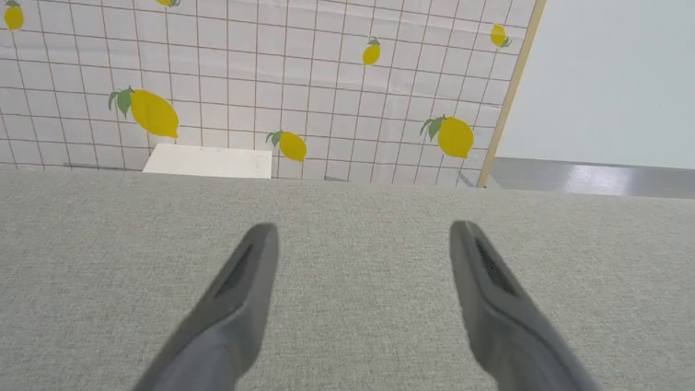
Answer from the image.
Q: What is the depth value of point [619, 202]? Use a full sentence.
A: The camera sees point [619, 202] at a depth of 446 mm.
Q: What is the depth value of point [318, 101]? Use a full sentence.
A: The camera sees point [318, 101] at a depth of 865 mm.
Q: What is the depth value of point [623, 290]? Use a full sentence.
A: The camera sees point [623, 290] at a depth of 308 mm.
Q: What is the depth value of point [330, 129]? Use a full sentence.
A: The camera sees point [330, 129] at a depth of 898 mm.
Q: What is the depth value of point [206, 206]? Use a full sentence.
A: The camera sees point [206, 206] at a depth of 336 mm.
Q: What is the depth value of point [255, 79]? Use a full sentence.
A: The camera sees point [255, 79] at a depth of 826 mm.
